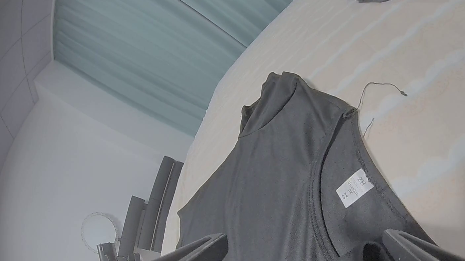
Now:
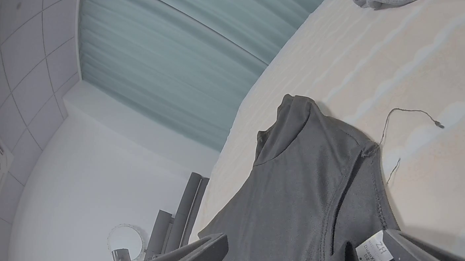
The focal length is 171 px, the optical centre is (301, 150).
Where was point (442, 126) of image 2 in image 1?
[406, 95]
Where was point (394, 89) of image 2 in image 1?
[370, 69]
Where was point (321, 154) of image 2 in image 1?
[307, 119]
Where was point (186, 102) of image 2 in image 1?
[160, 82]
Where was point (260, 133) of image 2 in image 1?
[244, 108]
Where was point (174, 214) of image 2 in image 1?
[146, 200]
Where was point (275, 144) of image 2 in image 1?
[260, 116]
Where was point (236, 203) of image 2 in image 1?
[220, 175]
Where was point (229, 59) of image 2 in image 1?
[207, 39]
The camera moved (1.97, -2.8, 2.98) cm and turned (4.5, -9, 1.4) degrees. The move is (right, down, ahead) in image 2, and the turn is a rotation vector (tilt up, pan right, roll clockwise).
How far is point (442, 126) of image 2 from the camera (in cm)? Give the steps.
Match in image 1: (406, 95)
Lens distortion: too large to triangulate
Depth: about 10.2 cm
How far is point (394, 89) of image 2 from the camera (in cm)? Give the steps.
Match in image 1: (370, 69)
Lens distortion: too large to triangulate
Depth: about 15.3 cm
